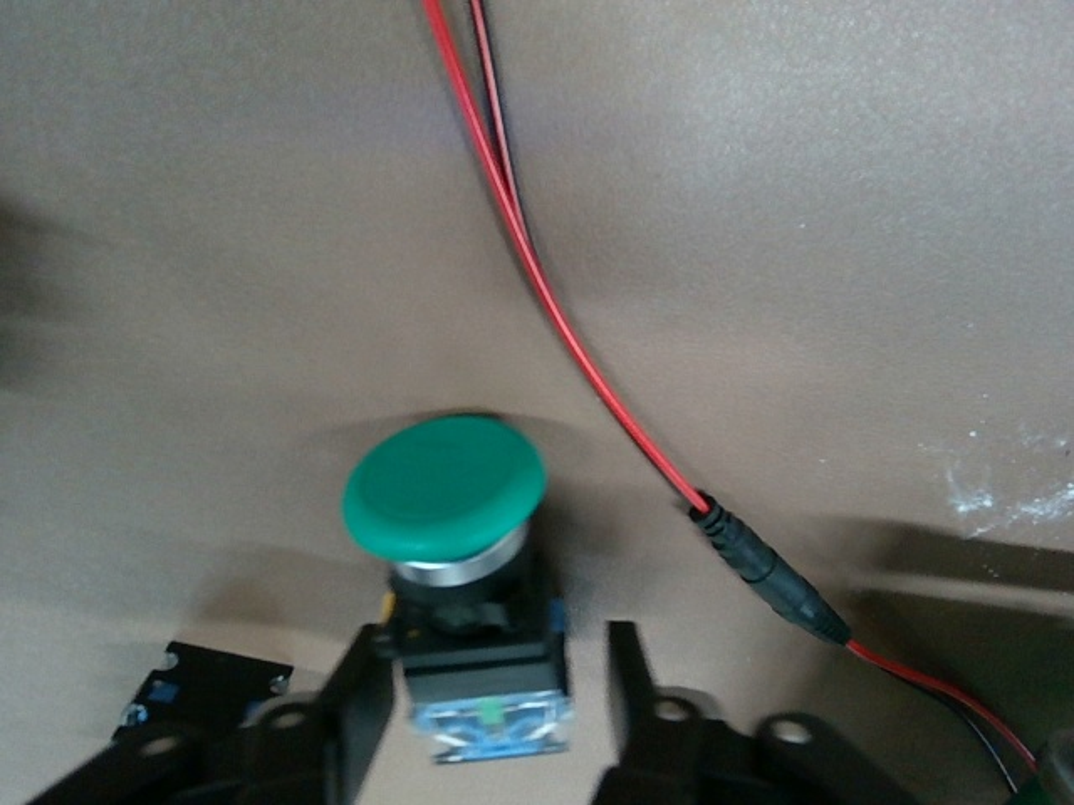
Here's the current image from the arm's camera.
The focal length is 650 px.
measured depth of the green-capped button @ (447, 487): 123 mm
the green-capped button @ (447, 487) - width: 39 mm
